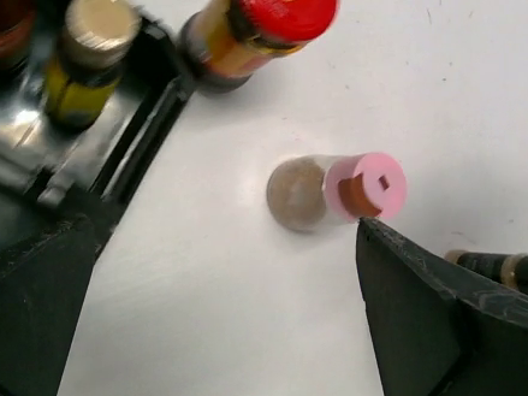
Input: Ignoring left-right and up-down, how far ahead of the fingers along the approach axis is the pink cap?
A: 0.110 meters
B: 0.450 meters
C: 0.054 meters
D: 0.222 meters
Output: A
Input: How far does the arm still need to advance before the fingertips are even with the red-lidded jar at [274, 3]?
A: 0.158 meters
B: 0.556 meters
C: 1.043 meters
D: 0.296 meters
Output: A
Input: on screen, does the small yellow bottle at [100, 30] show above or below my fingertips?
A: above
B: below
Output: A
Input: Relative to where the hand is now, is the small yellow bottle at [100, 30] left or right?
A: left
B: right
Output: A
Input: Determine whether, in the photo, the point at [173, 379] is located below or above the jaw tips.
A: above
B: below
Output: B
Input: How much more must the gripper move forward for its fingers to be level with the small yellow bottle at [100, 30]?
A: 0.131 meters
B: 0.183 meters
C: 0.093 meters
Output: C
